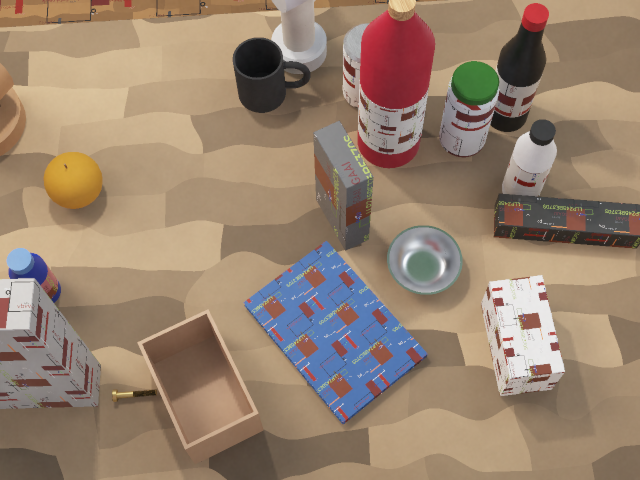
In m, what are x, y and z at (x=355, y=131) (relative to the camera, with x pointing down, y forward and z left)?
(-0.153, 1.375, -0.050)

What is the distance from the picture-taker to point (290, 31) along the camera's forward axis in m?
1.348

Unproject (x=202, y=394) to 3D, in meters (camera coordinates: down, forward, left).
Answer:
(0.194, 1.220, 0.147)

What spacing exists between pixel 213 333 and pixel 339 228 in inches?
8.35

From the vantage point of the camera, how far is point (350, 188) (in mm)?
1137

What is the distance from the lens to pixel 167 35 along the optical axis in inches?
56.95

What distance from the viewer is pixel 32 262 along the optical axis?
1.189 m

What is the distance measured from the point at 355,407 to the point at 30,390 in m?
0.390

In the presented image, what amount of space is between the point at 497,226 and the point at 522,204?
0.045 m

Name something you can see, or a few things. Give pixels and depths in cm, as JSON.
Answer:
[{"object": "jar", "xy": [469, 108], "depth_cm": 123.6}, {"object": "bowl", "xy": [424, 259], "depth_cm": 128.9}]

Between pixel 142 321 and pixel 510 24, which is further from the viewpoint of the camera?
pixel 510 24

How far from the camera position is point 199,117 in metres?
1.388

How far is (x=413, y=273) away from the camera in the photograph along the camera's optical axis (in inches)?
50.44

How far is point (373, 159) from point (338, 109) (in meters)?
0.102

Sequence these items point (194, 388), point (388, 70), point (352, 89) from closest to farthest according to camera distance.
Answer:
1. point (388, 70)
2. point (194, 388)
3. point (352, 89)

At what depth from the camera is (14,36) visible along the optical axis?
145.0 centimetres

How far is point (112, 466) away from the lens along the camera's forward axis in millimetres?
1188

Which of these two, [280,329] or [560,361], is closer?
[560,361]
